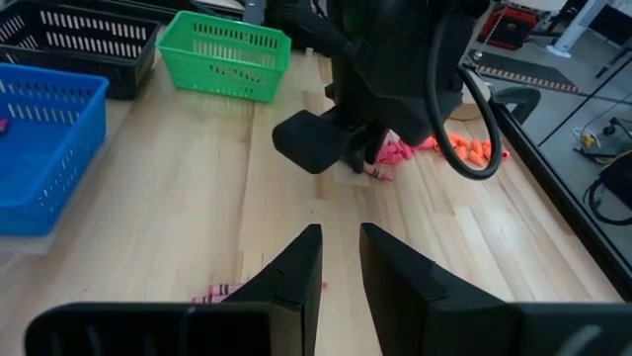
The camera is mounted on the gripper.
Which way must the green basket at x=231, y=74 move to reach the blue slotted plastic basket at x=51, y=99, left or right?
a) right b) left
b
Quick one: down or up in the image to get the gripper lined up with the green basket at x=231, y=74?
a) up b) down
a
